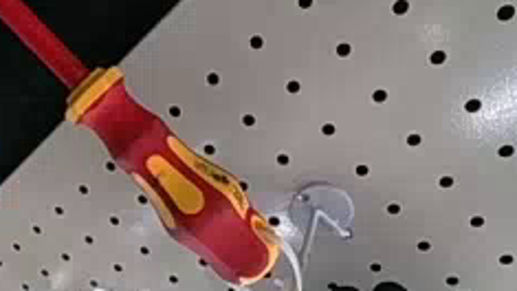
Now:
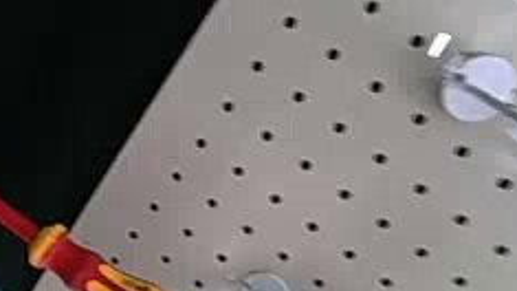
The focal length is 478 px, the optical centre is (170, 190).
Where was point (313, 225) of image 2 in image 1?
[414, 139]
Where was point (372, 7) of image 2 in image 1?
out of view
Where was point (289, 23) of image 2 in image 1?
out of view
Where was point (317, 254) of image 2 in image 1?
[406, 175]
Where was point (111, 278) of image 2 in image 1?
[180, 157]
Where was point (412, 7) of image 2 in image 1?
out of view
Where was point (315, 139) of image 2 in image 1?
[465, 24]
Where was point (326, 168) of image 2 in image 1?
[463, 66]
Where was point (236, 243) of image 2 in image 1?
[308, 144]
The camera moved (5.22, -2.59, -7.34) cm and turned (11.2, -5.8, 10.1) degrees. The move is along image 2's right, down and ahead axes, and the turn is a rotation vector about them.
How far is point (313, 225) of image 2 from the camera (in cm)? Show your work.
Same point in image 1: (414, 139)
Lens distortion: small
Without the rotation = (414, 139) rotated by (-11.2, 5.8, -10.1) degrees = (470, 184)
Shift in x = 470 - 313 = 157 px
Pixels from centre = 470 - 170 = 300 px
Depth = (focal length * move right - pixels from centre * move ahead) / shift = (478 * 5.22 - 300 * (-7.34)) / 157 = (2495.16 - (-2202)) / 157 = 4697.16 / 157 = 29.9 cm
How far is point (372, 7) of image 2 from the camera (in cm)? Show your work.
Same point in image 1: out of view, so can't triangulate
Depth ≈ 24.4 cm
